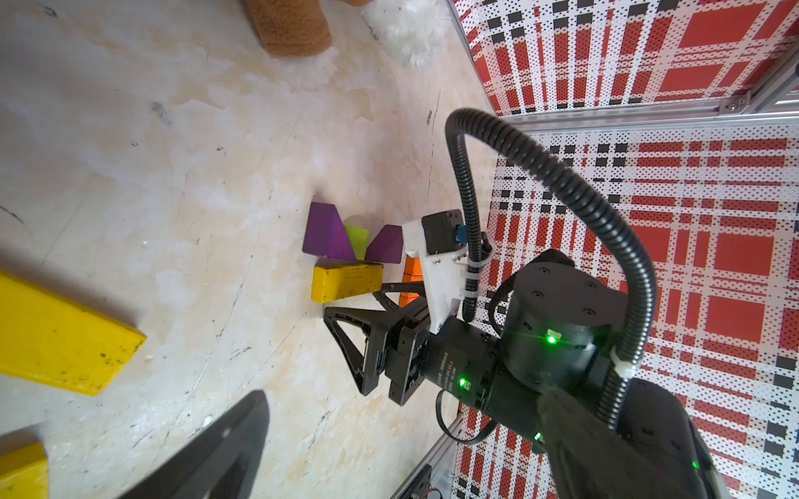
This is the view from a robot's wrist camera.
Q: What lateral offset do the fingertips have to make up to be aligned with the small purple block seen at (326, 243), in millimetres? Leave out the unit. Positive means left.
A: 63
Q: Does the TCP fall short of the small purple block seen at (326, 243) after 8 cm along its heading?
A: Yes
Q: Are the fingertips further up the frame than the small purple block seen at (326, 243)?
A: No
